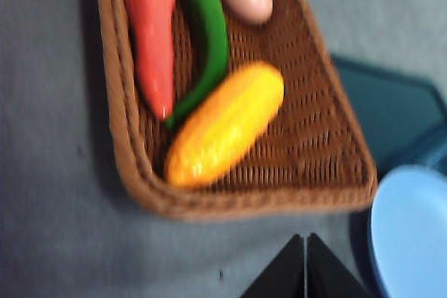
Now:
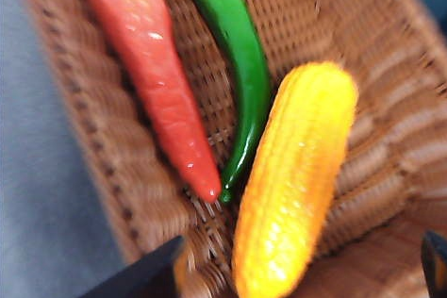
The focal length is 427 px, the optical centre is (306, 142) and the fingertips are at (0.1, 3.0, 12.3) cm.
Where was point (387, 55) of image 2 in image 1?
[305, 92]
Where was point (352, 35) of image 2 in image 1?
[284, 76]
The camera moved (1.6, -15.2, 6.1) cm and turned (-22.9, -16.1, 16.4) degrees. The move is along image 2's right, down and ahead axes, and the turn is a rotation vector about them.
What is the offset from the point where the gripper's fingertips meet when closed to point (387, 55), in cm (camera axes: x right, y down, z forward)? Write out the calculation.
In image 1: (305, 92)
Lens distortion: small
With the camera's turn undone = (305, 92) rotated by (22.9, 16.1, -16.4) degrees = (392, -121)
Shift in y = -121 - 55 = -176 px
Pixels from centre = -121 - 142 = -263 px
Depth = (focal length * move down - pixels from centre * move ahead) / shift = (427 * (-15.2) - (-263) * 6.1) / (-176) = (-6490.4 - (-1604.3)) / (-176) = -4886.1 / (-176) = 27.8 cm
Right of the camera = (x - centre x) * depth / focal length = (387 - 306) * 27.8 / 427 = 5.3 cm
Down from the camera = (y - centre y) * depth / focal length = (55 - 142) * 27.8 / 427 = -5.7 cm
Offset = (right, down, depth) - fingertips = (5.3, -5.7, 27.8) - (0.1, 3.0, 12.3) = (5.2, -8.7, 15.5) cm
Would closing now pinch that exact spot? no
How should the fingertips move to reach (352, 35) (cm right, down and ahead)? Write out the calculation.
In image 1: (284, 76)
Lens distortion: small
With the camera's turn undone = (284, 76) rotated by (22.9, 16.1, -16.4) degrees = (363, -131)
Shift in y = -131 - 35 = -166 px
Pixels from centre = -131 - 142 = -273 px
Depth = (focal length * move down - pixels from centre * move ahead) / shift = (427 * (-15.2) - (-273) * 6.1) / (-166) = (-6490.4 - (-1665.3)) / (-166) = -4825.1 / (-166) = 29.1 cm
Right of the camera = (x - centre x) * depth / focal length = (352 - 306) * 29.1 / 427 = 3.1 cm
Down from the camera = (y - centre y) * depth / focal length = (35 - 142) * 29.1 / 427 = -7.3 cm
Offset = (right, down, depth) - fingertips = (3.1, -7.3, 29.1) - (0.1, 3.0, 12.3) = (3.0, -10.3, 16.8) cm
Would closing now pinch that exact spot? no
